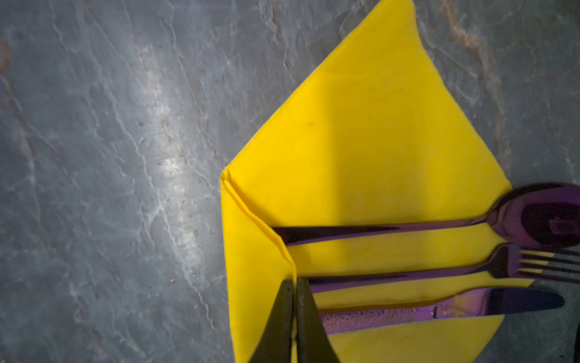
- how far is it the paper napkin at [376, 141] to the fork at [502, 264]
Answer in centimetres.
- Just about 12.1 cm.
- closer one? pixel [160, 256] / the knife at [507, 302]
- The nearer one is pixel [160, 256].
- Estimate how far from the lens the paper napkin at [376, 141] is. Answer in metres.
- Estimated at 0.114 m.
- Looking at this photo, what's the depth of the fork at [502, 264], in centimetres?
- Looks like 13.6 cm.
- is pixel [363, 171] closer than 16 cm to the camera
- yes
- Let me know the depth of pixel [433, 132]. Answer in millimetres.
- Estimated at 118 mm.
